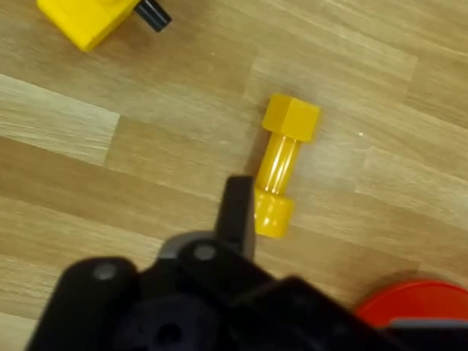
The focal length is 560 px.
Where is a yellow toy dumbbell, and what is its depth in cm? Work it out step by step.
Position in the image: (292, 115)
Endpoints: (259, 233), (296, 99)
Span in pixels = √((296 - 259)² + (233 - 99)²) = 139 px
True span ≈ 6.7 cm
Depth = focal length × true span / span in pixels = 560 × 6.7 / 139 = 27.0 cm
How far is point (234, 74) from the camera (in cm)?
28.7
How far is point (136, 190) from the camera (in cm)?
28.1
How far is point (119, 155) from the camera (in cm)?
27.7
